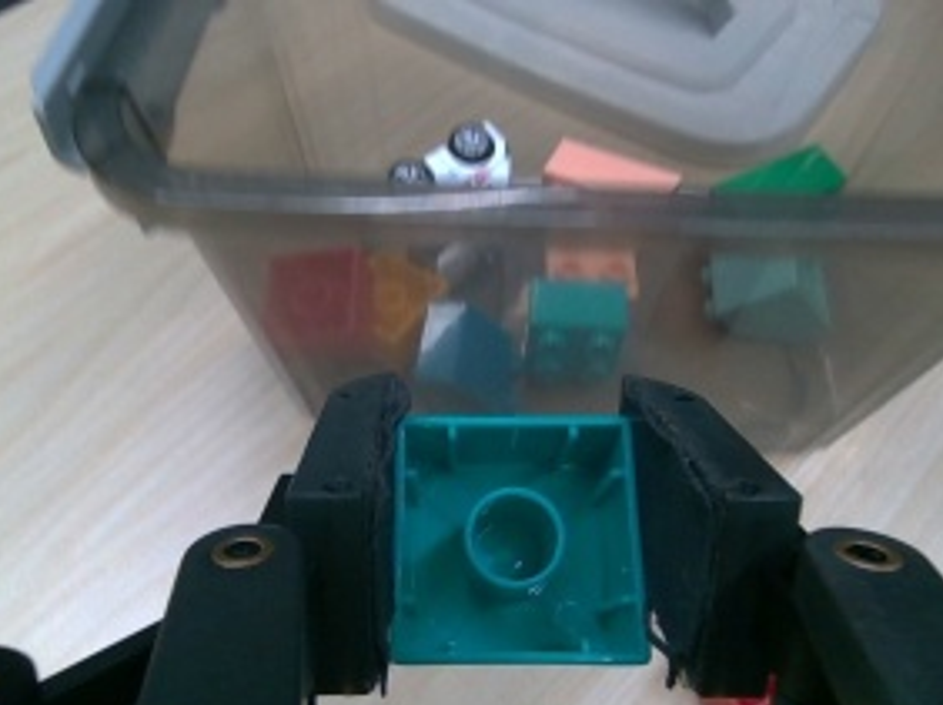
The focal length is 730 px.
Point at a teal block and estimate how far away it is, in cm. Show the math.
Pixel: (580, 325)
Edge pixels: (530, 332), (623, 332)
Size in pixels = 623 - 530 = 93 px
Actual size ≈ 2.3 cm
Distance = focal length · actual size / size in pixels = 730 · 2.3 / 93 = 18.1 cm
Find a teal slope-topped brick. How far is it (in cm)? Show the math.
Pixel: (519, 579)
Edge pixels: (519, 419), (519, 663)
Size in pixels = 663 - 419 = 244 px
Actual size ≈ 3.1 cm
Distance = focal length · actual size / size in pixels = 730 · 3.1 / 244 = 9.3 cm
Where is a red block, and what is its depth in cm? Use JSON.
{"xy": [316, 309], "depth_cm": 18.8}
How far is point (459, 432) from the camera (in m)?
0.100
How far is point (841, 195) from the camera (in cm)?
13.4
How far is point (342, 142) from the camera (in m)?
0.311
